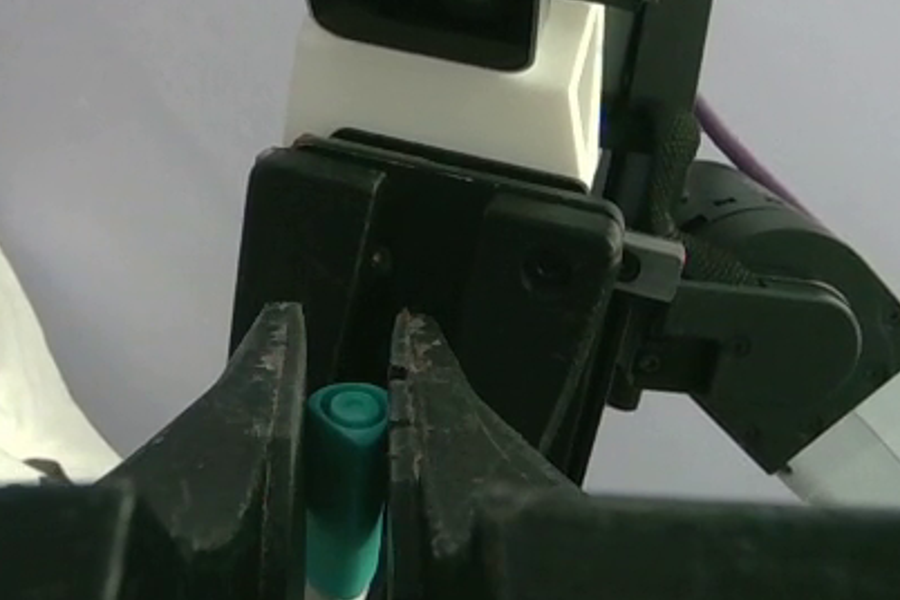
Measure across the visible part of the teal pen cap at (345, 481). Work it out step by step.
Physical size ≈ 3.0 cm
Endpoints: (345, 383), (345, 598)
Size in the image = 598 - 383 = 215 px
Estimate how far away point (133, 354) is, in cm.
65.7
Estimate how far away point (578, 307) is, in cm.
17.5
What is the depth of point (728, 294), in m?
0.246
